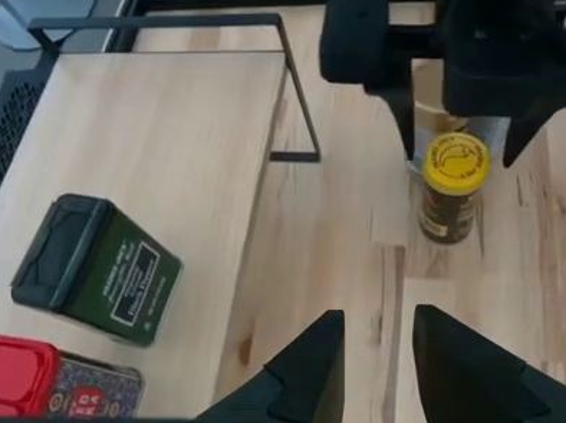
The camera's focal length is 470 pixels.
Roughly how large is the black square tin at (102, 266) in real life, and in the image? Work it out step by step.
True size: about 8.1 cm
Endpoints: (34, 240), (170, 293)
Apparent size = sqrt((170 - 34)^2 + (293 - 240)^2) = 146 px
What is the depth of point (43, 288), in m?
0.21
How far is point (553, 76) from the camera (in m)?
0.21
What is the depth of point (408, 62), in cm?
27.9
